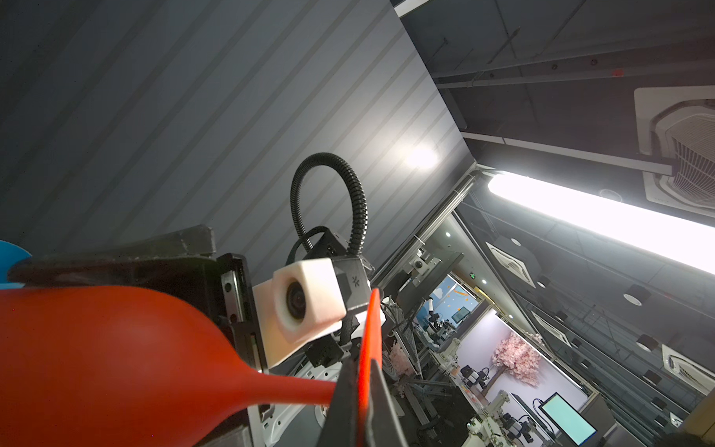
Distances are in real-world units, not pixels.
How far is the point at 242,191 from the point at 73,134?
299 mm

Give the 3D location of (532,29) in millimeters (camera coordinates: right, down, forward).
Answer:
(1613, -1669, 2425)

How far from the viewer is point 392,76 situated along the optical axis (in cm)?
66.1

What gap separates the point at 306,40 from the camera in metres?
0.569

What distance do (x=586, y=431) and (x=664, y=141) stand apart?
7.357 feet

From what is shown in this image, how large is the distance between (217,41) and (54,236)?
0.490 meters

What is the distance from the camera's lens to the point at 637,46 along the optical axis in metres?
1.654

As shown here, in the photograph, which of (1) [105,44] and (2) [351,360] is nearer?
(2) [351,360]

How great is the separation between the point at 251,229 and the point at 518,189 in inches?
27.69

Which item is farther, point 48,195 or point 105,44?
point 48,195

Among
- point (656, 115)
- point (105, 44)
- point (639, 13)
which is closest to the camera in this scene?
point (105, 44)

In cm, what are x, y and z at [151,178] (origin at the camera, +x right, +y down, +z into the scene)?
(-43.1, -8.9, 55.3)

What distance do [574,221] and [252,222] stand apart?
29.28 inches

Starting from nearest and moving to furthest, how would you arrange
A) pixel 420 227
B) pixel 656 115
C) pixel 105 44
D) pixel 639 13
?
pixel 105 44
pixel 420 227
pixel 656 115
pixel 639 13

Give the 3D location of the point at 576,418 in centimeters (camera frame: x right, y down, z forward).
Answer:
(194.8, 161.8, 232.0)

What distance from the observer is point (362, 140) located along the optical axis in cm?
69.1

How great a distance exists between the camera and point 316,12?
0.559m

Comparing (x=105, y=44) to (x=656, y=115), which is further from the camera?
(x=656, y=115)

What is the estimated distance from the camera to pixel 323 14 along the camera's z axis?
22.21 inches

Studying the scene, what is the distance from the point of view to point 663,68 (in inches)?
53.52

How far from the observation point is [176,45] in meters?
0.498

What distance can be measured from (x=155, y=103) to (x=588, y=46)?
9.970 feet

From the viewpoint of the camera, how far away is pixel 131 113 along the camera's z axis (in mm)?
507
